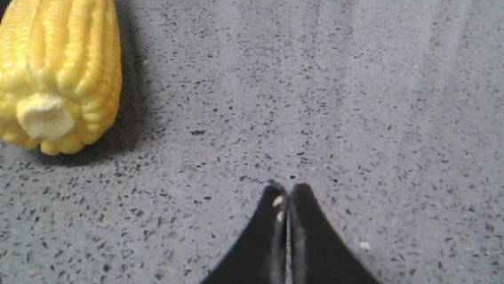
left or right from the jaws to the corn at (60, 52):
Left.
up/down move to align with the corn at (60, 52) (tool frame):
28 millimetres up.
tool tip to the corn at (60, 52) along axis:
64 millimetres.
